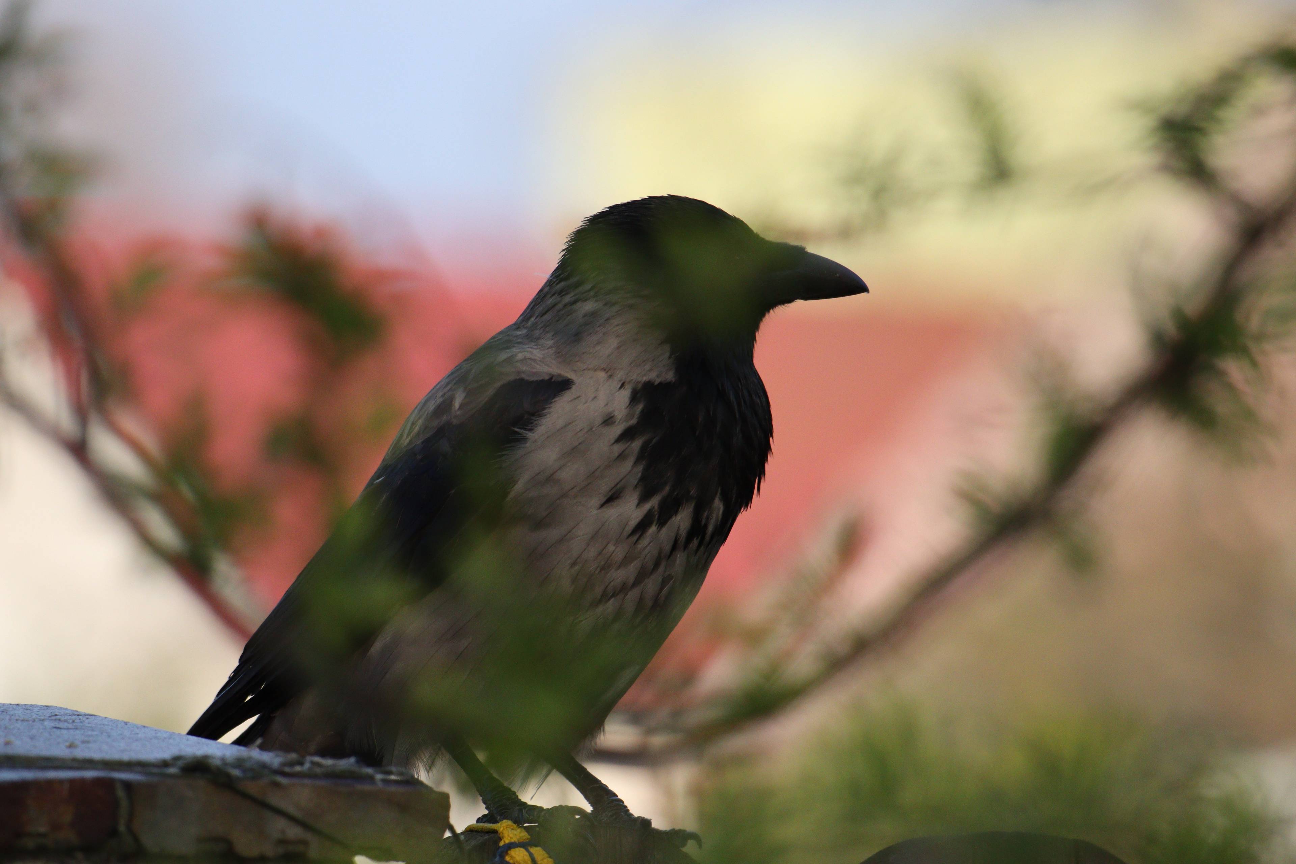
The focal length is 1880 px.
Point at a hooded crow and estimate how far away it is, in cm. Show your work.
Pixel: (537, 512)
Endpoints: (340, 755), (760, 237)
Apparent size = √((760 - 340)² + (755 - 237)²) = 667 px
True size ≈ 22.0 cm
Distance = focal length × true size / apparent size = 1880 × 22.0 / 667 = 62.0 cm
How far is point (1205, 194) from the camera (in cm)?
48.3
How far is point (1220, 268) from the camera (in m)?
0.47
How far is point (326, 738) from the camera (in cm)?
64.2
